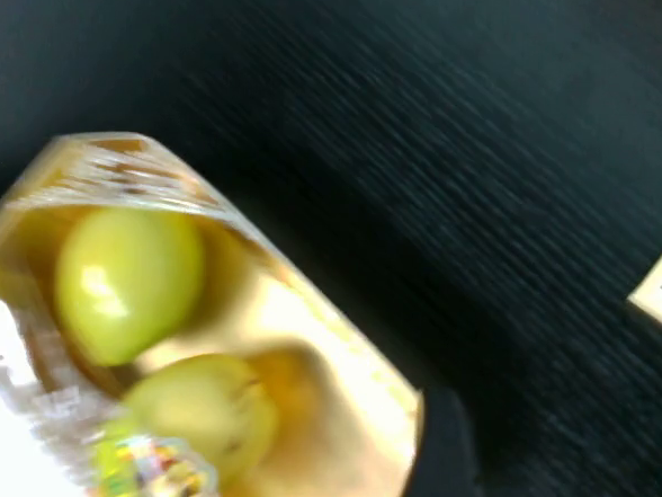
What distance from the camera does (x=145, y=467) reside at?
0.220 m

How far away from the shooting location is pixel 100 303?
24.3cm

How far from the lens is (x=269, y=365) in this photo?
269mm

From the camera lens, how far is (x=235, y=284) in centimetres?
27.8

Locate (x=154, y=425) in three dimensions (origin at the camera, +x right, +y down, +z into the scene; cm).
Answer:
(-5.7, 5.8, 22.3)

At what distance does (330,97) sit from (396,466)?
147 millimetres

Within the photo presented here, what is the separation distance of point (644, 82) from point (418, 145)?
84 millimetres

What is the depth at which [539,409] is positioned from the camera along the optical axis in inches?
9.50

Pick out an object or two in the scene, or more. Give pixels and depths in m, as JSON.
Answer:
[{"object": "yellow snack packet", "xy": [185, 340], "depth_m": 0.280}]

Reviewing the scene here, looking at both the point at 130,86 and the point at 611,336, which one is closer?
the point at 611,336

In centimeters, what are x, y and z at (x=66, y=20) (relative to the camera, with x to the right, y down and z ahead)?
(-12.4, -10.7, 32.4)

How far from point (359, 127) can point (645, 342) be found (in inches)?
5.20

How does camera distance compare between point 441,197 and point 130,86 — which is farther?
point 130,86

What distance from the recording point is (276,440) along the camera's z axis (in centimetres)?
26.3

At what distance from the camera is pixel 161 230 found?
0.820 feet

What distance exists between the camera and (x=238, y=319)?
0.276m

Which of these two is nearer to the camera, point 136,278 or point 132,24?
point 136,278
